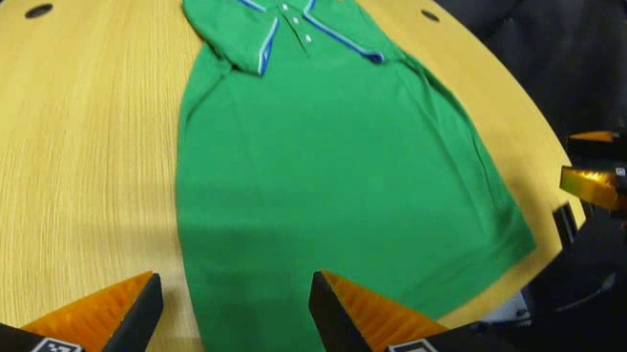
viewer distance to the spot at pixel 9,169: 16.3 cm
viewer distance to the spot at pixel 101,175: 19.6 cm
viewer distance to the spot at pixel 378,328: 9.8 cm
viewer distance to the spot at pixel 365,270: 22.7 cm
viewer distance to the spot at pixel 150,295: 11.5 cm
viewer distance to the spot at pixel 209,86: 27.1 cm
